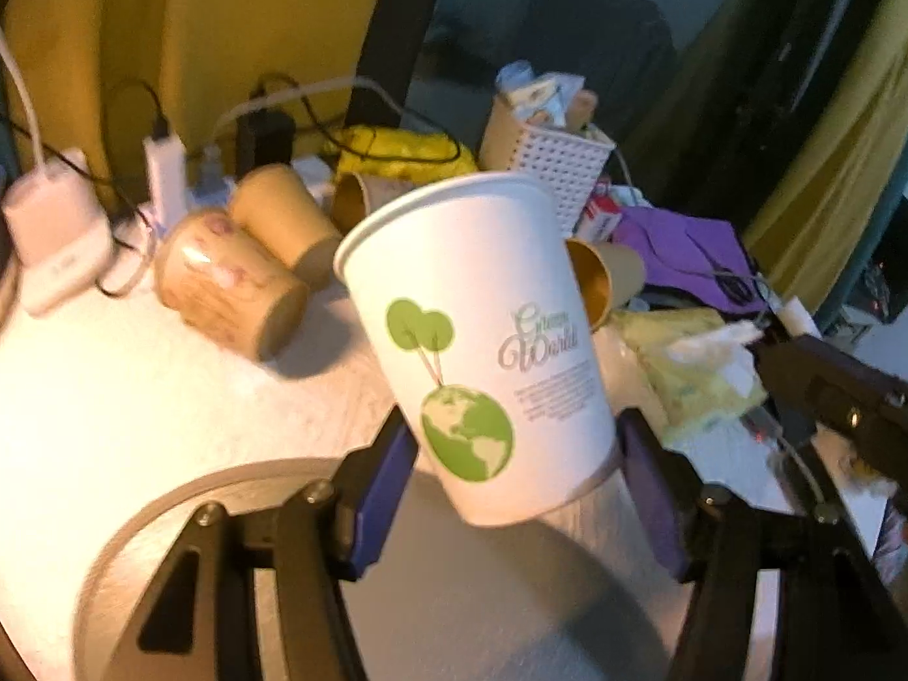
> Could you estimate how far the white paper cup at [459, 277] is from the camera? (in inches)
Somewhere near 3.6 inches.
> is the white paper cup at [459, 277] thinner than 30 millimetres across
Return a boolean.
False
